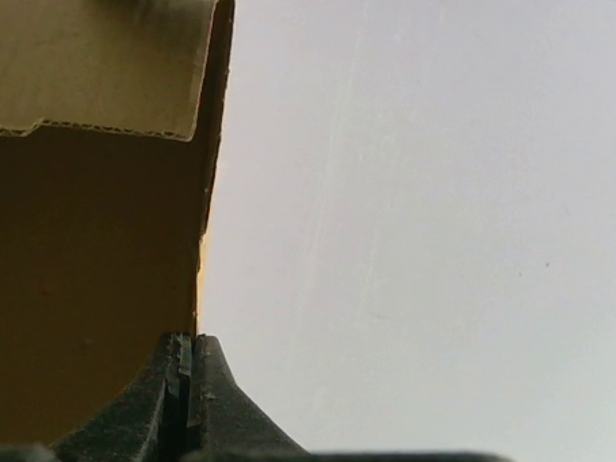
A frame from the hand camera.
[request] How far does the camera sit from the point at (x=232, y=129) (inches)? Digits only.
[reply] 24.9
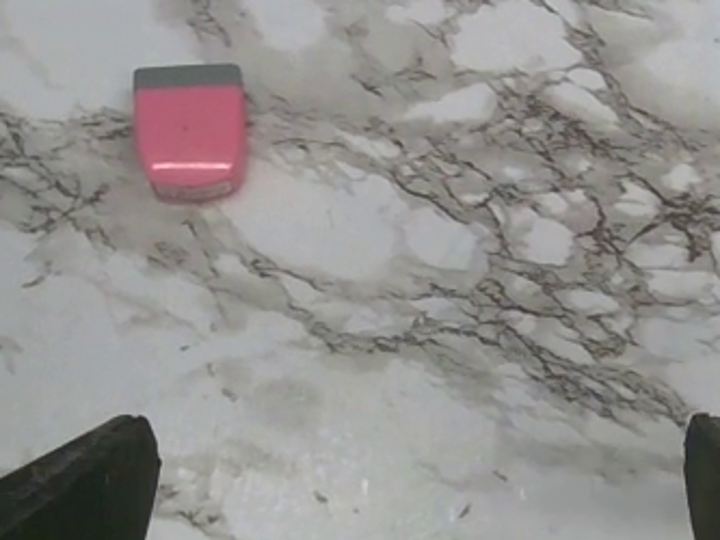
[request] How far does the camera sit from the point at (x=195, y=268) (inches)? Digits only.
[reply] 15.3
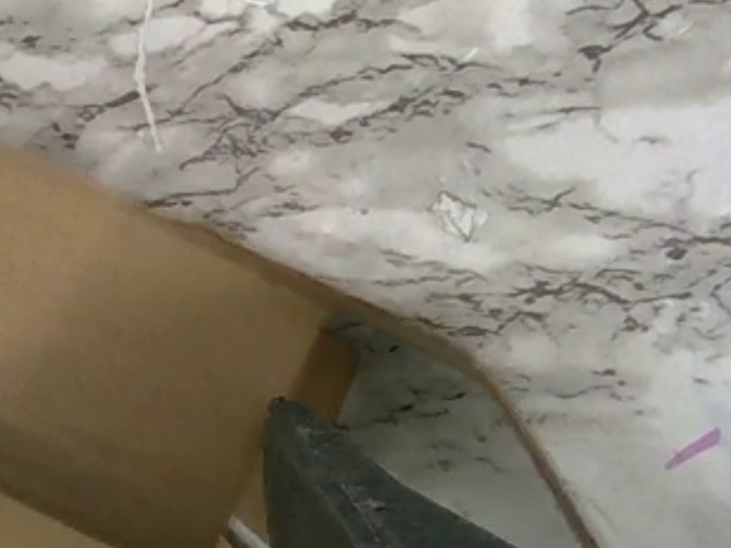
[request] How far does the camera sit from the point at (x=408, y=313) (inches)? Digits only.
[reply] 9.2
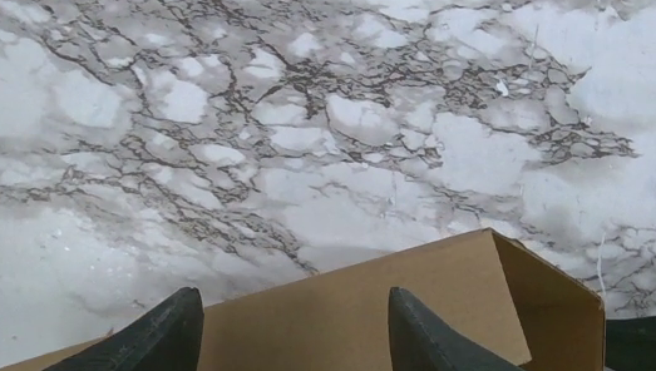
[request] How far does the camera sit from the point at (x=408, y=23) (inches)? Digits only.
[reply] 11.8
